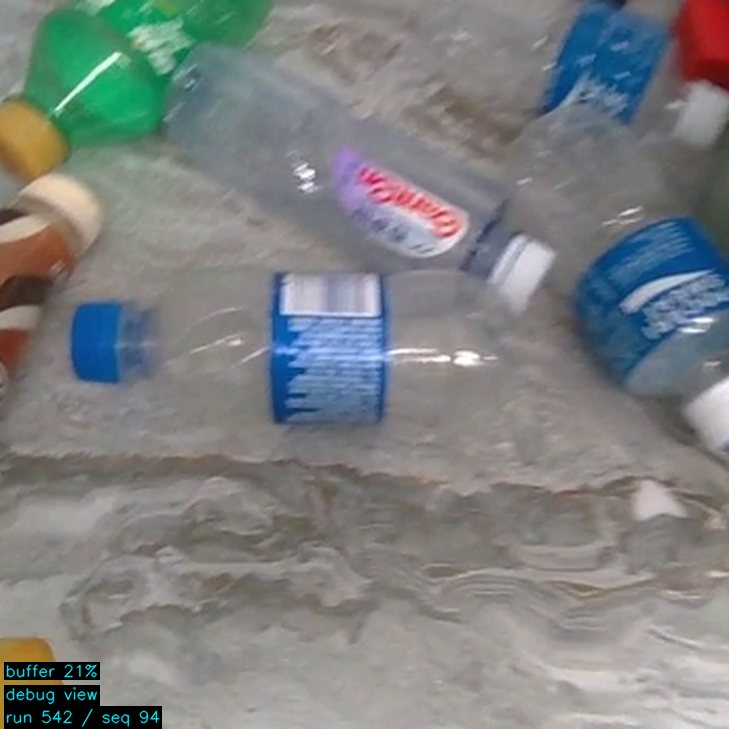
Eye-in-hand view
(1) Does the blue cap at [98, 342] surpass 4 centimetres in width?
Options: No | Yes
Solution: No
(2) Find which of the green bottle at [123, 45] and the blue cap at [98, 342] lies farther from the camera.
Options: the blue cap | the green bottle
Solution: the green bottle
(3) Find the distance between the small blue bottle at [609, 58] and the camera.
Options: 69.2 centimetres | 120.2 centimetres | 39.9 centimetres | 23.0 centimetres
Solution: 39.9 centimetres
